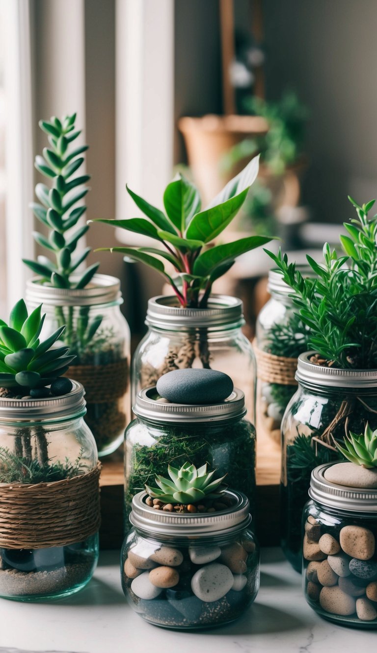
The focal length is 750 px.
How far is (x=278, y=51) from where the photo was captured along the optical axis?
349 centimetres

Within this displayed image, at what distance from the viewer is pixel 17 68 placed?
1.37m

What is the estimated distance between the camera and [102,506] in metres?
0.83

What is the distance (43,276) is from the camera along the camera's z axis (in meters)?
0.92

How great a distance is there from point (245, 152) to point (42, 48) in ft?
3.63

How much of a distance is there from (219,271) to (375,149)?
9.69 feet

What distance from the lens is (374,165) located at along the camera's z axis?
3.58 metres

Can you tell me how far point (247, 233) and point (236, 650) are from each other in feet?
6.27

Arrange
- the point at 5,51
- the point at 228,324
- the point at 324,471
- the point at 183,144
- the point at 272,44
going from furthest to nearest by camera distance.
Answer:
the point at 272,44 > the point at 183,144 > the point at 5,51 > the point at 228,324 > the point at 324,471

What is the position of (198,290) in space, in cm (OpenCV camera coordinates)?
(1, -4, 83)

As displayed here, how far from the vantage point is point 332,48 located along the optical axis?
3490 millimetres

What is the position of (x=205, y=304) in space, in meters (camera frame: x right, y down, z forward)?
(0.02, -0.02, 0.83)

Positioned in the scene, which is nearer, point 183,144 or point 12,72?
point 12,72

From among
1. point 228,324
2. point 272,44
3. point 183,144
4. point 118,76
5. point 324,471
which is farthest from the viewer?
point 272,44

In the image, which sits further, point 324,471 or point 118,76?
point 118,76

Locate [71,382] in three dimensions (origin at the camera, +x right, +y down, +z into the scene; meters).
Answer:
(-0.11, 0.05, 0.73)

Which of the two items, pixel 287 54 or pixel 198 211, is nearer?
pixel 198 211

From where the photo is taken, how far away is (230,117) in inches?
102

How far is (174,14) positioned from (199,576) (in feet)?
6.68

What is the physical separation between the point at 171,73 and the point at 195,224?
5.46 feet

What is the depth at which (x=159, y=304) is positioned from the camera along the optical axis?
0.82m

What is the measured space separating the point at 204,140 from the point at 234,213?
1707mm

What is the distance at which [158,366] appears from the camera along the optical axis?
0.82 meters
